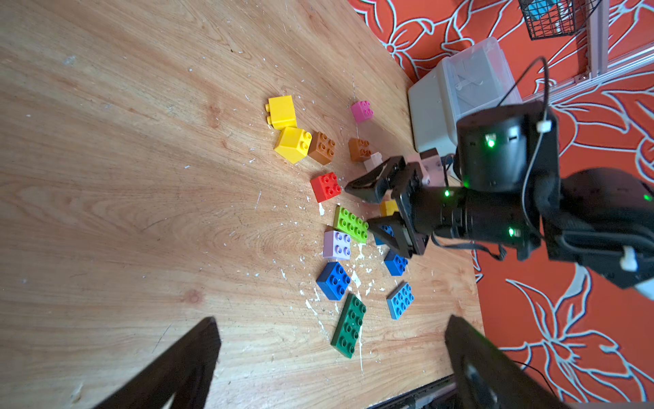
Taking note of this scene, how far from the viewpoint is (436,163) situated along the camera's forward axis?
335 mm

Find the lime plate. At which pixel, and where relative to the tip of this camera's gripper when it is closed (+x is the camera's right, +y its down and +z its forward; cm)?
(350, 224), offset (3.1, -1.4, 24.6)

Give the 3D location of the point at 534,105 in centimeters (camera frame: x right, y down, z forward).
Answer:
(17.9, -7.6, 20.0)

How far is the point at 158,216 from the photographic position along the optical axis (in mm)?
192

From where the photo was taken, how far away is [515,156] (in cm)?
20.3

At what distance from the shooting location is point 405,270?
1.423 ft

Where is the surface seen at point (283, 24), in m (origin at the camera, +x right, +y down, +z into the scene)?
(-0.072, -0.250, 0.352)

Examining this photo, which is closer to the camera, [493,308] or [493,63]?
[493,63]

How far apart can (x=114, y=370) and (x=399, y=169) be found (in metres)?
0.319

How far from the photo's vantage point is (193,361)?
0.267 feet

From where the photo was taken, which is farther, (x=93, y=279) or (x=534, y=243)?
(x=534, y=243)

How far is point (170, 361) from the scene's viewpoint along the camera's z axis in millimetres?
72

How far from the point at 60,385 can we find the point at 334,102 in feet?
1.340

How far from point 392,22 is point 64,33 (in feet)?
2.021

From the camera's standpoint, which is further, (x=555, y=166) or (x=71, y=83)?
(x=555, y=166)

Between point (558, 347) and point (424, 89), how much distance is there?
0.700m

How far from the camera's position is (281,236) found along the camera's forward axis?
0.879ft

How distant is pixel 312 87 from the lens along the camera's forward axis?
368 mm
